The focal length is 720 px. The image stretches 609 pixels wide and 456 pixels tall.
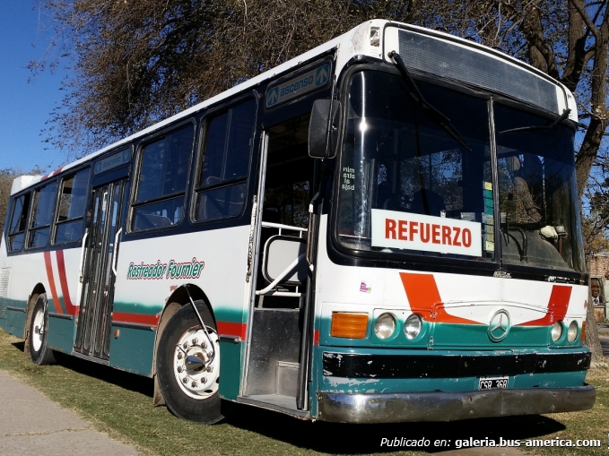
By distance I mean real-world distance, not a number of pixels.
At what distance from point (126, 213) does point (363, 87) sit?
4088 millimetres

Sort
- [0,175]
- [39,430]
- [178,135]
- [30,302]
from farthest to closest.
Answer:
[0,175] > [30,302] > [178,135] > [39,430]

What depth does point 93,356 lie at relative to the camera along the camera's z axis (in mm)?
8846

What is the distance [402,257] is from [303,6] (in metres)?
8.02

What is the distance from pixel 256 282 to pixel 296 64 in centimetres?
178

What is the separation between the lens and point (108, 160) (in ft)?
30.3

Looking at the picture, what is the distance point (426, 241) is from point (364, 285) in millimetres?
628

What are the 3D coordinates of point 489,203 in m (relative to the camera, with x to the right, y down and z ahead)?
(1.42, -0.19, 5.54)

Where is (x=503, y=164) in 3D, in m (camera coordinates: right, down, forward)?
(1.59, -0.51, 5.73)

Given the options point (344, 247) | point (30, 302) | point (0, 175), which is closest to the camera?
point (344, 247)

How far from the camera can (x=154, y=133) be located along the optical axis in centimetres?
807

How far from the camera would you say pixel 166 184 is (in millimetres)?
7549

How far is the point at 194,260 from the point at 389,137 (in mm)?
2385

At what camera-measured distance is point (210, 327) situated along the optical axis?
21.0 feet

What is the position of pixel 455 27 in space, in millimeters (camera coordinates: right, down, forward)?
(2403, -3203, 11460)

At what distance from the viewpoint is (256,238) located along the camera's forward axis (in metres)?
5.78

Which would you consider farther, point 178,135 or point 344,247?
point 178,135

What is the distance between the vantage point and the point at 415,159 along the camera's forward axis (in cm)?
533

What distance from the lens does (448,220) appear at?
5325 mm

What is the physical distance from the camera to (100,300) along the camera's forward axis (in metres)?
8.86

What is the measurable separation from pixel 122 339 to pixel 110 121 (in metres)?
9.10

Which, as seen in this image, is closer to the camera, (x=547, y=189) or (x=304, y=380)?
(x=304, y=380)

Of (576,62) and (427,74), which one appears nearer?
(427,74)
